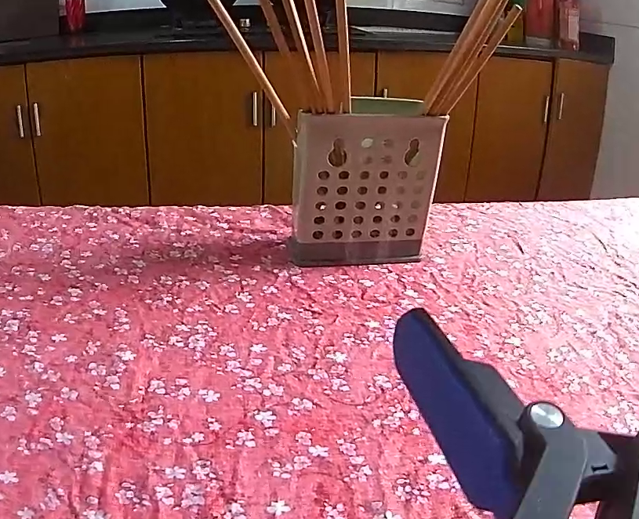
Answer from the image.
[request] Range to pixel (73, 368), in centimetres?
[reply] It's about 29.8cm away.
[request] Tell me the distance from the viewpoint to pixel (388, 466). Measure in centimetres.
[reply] The depth is 26.3cm.
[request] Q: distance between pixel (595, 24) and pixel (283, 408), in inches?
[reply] Somewhere around 91.4in.
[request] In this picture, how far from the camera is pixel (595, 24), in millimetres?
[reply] Its depth is about 1806mm.
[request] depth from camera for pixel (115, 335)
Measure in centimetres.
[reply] Estimated at 33.6cm.
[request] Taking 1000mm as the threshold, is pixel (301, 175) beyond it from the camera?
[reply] No
